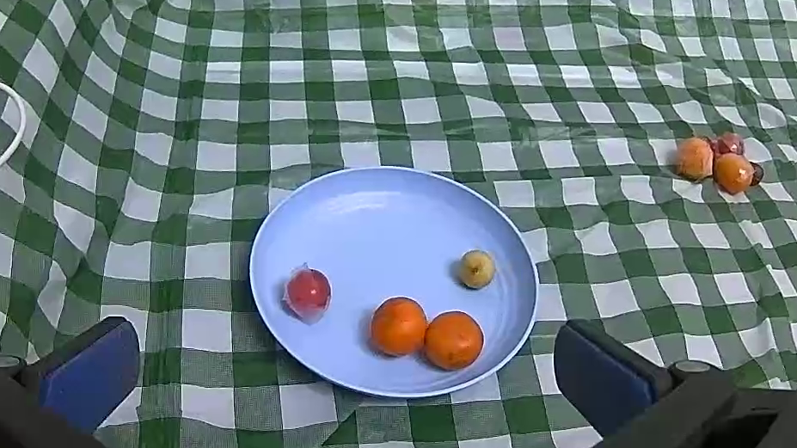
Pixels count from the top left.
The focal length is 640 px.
Input: From the camera's view, which way should the small yellow fruit seen at (477, 268) be slid if it is meant to get closer to the red fruit seen at (309, 291) sideways: right or left?
Output: left
Input: Turn this photo 90° to the right: does the small yellow fruit seen at (477, 268) end up above or below the red fruit seen at (309, 291)?
Output: below
